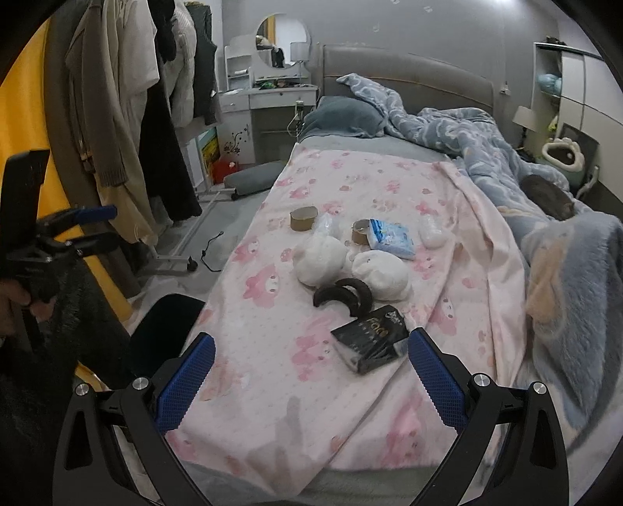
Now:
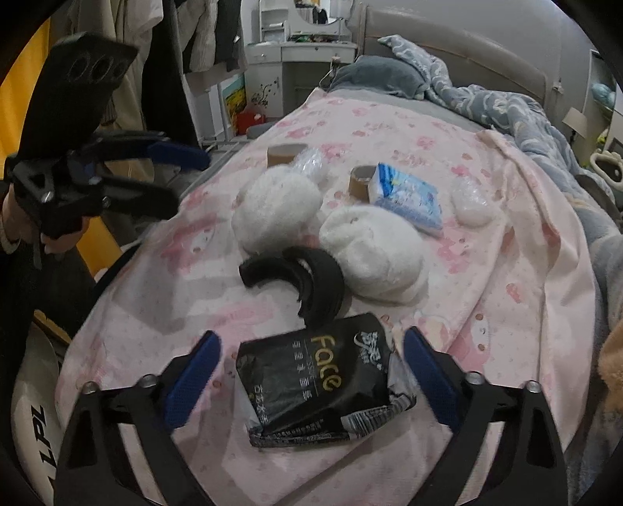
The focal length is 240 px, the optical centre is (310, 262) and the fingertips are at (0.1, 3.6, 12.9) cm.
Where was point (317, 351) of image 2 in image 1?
[371, 325]
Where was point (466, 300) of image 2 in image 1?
[435, 292]
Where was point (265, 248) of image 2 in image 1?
[323, 283]
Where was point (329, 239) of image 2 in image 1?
[359, 273]
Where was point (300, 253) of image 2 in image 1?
[345, 282]
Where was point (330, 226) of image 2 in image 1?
[357, 265]
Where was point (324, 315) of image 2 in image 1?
[365, 312]
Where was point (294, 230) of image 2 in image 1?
[337, 270]
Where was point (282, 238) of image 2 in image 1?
[332, 275]
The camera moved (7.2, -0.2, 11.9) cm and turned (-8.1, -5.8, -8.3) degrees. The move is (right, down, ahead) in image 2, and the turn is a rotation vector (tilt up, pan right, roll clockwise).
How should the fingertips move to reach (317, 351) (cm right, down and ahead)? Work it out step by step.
Same point in image 1: (371, 325)
Lens distortion: too large to triangulate
Estimated depth ≈ 10.3 cm
Right of the camera ≈ 0.3 cm
Down from the camera ≈ 4.0 cm
Offset = (right, down, depth) - fingertips = (0.3, 4.0, 10.3) - (0.1, 3.6, 12.9) = (0.2, 0.4, -2.6) cm
Would closing now pinch that exact spot? maybe
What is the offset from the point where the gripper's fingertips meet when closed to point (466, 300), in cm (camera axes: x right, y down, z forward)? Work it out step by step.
Same point in image 1: (435, 292)
Lens distortion: too large to triangulate
Estimated depth ≈ 12.7 cm
Right of the camera ≈ 9.9 cm
Down from the camera ≈ 2.4 cm
Offset = (right, down, depth) - fingertips = (9.9, 2.4, 12.7) - (0.1, 3.6, 12.9) = (9.8, -1.2, -0.2) cm
Would closing now pinch that exact spot? no
